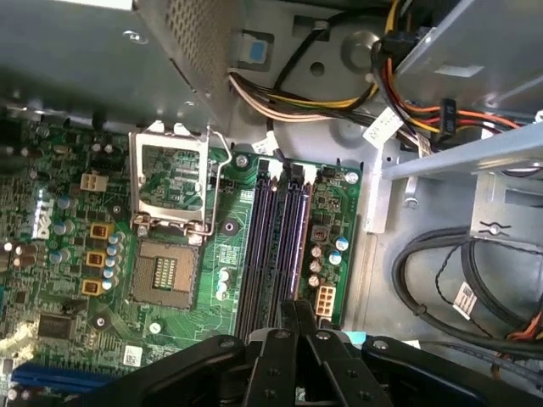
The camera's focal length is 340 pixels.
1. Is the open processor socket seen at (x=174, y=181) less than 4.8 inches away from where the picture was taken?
nope
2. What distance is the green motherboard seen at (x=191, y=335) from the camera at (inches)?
8.6
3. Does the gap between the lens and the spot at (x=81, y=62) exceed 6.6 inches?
nope
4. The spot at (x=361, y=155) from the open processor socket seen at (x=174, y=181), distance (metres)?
0.126
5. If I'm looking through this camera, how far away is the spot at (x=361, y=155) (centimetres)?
22.8
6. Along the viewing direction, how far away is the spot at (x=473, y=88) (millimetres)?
178
